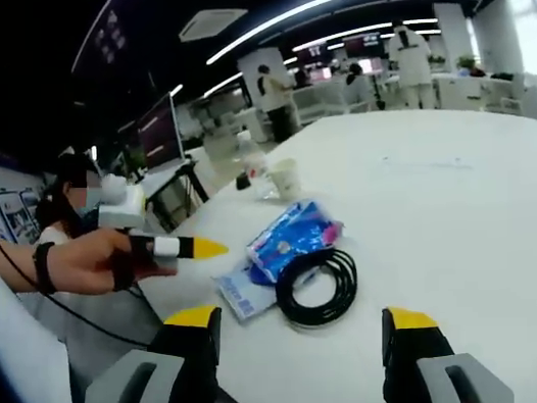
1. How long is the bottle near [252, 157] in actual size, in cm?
I'd put the bottle near [252, 157] at 18.0 cm.
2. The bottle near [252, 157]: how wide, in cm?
roughly 6.0 cm
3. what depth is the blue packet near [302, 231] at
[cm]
Looks like 34.8 cm.
